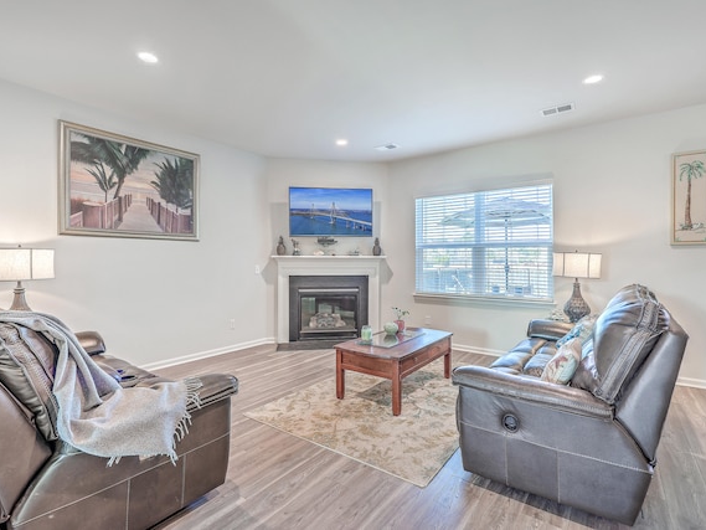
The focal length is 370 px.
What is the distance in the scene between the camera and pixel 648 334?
5.05ft

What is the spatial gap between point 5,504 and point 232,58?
8.94 ft

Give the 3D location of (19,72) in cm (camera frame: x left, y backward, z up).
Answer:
(264, -291, 152)

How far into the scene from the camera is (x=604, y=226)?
3.92 metres

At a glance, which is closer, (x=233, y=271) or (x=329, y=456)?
(x=329, y=456)

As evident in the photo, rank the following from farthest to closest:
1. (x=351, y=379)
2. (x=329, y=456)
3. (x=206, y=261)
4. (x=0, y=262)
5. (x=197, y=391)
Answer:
1. (x=206, y=261)
2. (x=351, y=379)
3. (x=0, y=262)
4. (x=329, y=456)
5. (x=197, y=391)

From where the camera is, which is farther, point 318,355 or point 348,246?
point 348,246

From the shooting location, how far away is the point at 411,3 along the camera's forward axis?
2.09 metres

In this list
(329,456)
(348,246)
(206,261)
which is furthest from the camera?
(348,246)

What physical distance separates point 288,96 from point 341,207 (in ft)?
7.13

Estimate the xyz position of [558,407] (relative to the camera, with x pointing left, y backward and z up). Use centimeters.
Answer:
(-94, -168, -65)

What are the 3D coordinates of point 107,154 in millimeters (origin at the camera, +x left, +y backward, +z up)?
(2464, -3690, 1109)

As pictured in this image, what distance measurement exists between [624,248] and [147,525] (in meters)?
4.51

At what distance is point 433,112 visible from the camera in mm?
3633

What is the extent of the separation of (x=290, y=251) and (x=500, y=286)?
288 cm

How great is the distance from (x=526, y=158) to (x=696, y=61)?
69.5 inches

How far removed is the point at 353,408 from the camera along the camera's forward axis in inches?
117

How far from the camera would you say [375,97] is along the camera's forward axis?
10.9 feet

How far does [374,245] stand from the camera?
549cm

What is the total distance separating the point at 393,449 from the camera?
7.69 ft

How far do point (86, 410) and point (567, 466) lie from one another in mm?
2076

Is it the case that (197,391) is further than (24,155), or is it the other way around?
(24,155)

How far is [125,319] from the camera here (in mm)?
3855
